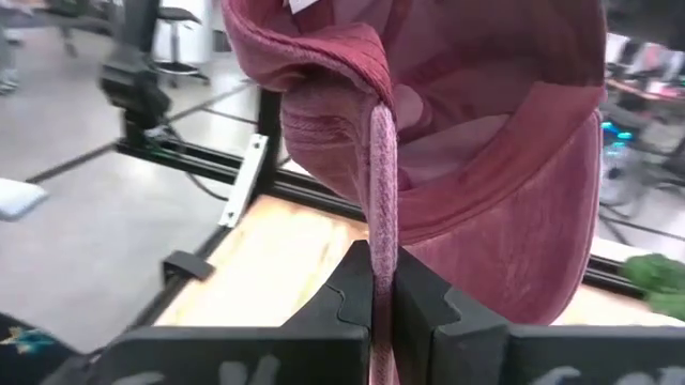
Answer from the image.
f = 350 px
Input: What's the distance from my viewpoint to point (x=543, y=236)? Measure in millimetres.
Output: Depth: 134 mm.
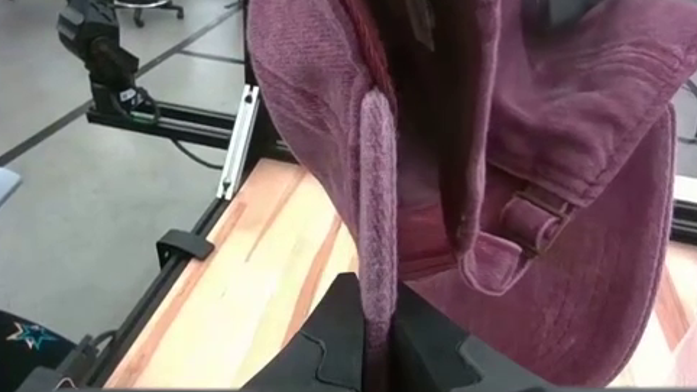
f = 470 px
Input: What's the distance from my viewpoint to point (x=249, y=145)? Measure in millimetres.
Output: Depth: 633 mm.
